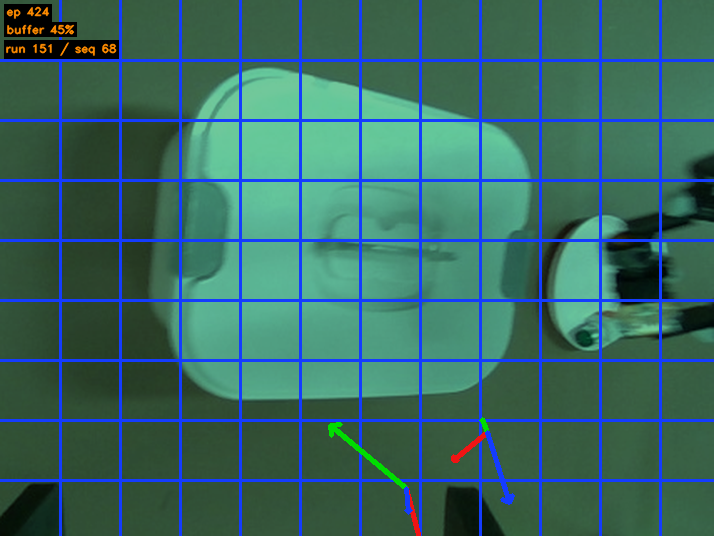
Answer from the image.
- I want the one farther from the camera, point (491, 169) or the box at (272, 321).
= point (491, 169)
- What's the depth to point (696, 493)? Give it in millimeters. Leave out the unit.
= 1151
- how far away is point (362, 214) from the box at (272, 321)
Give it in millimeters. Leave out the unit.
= 110
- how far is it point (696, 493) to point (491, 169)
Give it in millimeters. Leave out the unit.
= 870
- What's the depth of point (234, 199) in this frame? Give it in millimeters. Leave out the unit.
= 438
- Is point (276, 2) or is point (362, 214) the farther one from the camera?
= point (276, 2)
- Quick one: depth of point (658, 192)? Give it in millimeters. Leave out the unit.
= 986
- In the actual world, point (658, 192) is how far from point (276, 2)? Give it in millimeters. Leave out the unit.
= 653
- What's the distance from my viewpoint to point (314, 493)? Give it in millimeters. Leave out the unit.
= 690
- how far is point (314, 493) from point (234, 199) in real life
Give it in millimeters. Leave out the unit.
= 386
